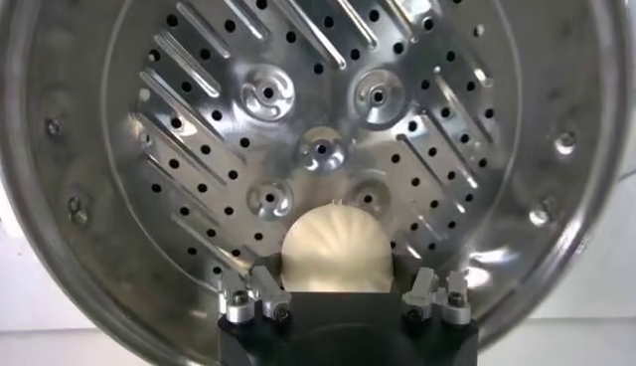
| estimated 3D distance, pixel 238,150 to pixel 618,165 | 22.0 centimeters. |
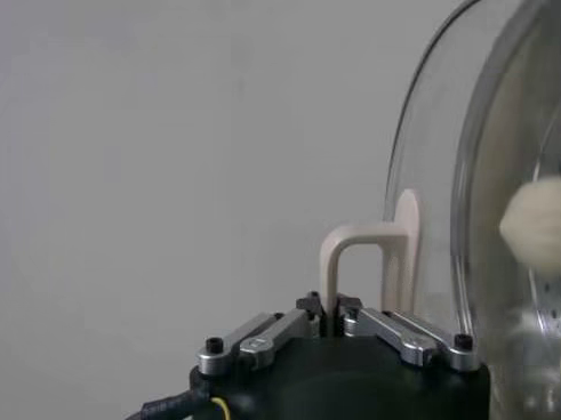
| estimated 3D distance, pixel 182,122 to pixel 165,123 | 2.6 centimeters. |
